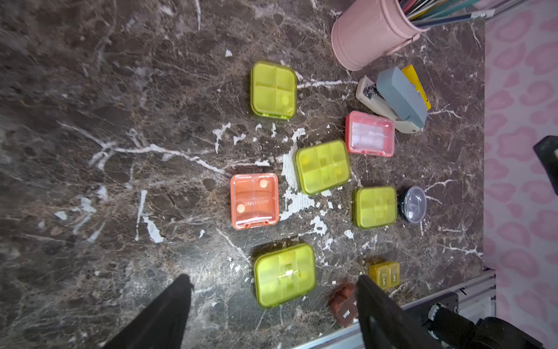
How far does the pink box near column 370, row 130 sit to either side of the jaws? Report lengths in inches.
right 7.0 inches
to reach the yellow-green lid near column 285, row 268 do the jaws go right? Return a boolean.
true
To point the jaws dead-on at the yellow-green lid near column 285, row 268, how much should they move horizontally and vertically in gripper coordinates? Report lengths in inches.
right 0.8 inches and down 6.1 inches
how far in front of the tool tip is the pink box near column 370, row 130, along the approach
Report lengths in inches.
11.1 inches
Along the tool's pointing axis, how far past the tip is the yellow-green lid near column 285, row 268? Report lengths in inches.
5.2 inches
